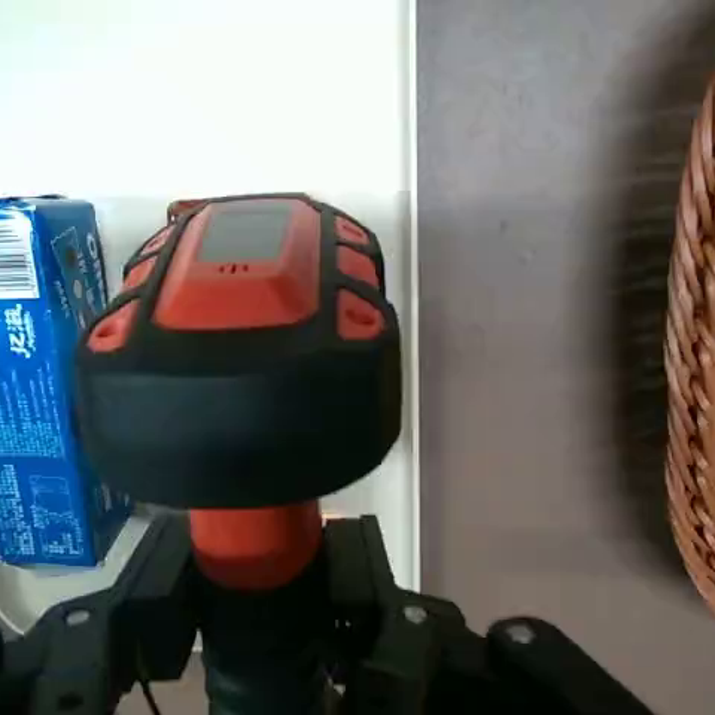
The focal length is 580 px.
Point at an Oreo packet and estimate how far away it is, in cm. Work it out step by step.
Location: (8, 380)
Edge pixels: (4, 198), (68, 565)
Apparent size = sqrt((68 - 4)^2 + (565 - 198)^2) = 373 px
True size ≈ 17.5 cm
Depth = focal length * true size / apparent size = 580 * 17.5 / 373 = 27.2 cm
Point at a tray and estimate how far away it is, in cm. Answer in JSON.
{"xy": [163, 90], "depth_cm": 27.0}
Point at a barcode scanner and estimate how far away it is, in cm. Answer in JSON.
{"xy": [246, 358], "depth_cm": 8.2}
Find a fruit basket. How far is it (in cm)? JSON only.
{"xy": [703, 388], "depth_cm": 21.7}
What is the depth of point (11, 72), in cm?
27.6
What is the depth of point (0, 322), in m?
0.253
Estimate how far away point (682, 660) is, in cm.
32.2
